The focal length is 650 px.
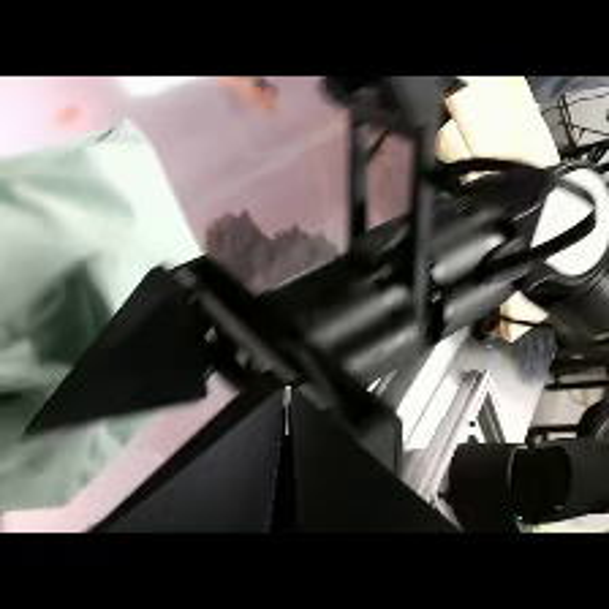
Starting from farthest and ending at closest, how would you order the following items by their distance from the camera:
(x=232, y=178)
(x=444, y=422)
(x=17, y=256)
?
(x=444, y=422) > (x=232, y=178) > (x=17, y=256)

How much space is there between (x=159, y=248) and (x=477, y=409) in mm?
530

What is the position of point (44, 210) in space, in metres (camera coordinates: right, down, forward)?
(-0.145, -0.063, 0.397)

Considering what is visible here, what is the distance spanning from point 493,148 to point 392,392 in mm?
319

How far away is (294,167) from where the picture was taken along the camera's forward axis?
0.64 m

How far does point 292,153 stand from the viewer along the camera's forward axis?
0.64 m

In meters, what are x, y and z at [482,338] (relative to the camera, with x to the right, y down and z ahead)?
(0.284, 0.034, 0.933)

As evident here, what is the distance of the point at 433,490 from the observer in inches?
28.38

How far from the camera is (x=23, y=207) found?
386 mm

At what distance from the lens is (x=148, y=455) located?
0.47 m

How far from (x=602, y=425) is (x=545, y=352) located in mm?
1492

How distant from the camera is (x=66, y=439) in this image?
397mm

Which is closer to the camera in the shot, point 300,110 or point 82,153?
point 82,153

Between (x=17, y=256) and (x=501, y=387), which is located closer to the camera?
(x=17, y=256)

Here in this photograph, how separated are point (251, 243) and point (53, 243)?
0.22 m

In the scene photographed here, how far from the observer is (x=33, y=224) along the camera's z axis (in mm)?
391

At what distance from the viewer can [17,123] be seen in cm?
40.5

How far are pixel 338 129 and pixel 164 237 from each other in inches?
12.10

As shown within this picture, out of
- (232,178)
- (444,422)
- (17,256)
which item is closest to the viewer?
(17,256)

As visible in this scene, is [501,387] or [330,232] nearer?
[330,232]

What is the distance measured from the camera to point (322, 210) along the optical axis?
0.67 m

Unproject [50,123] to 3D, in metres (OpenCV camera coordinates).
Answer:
(-0.152, -0.124, 0.424)

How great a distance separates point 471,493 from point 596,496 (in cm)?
12.7
